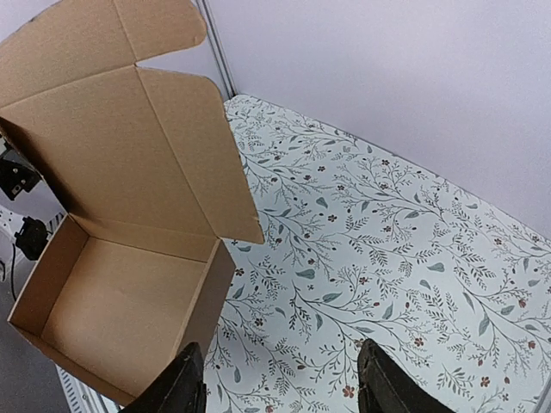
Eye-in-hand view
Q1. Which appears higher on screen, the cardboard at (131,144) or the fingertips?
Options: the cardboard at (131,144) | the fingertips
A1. the cardboard at (131,144)

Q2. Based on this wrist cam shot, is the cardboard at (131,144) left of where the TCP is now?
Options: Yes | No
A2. Yes

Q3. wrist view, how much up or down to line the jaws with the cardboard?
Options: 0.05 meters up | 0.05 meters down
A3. 0.05 meters up

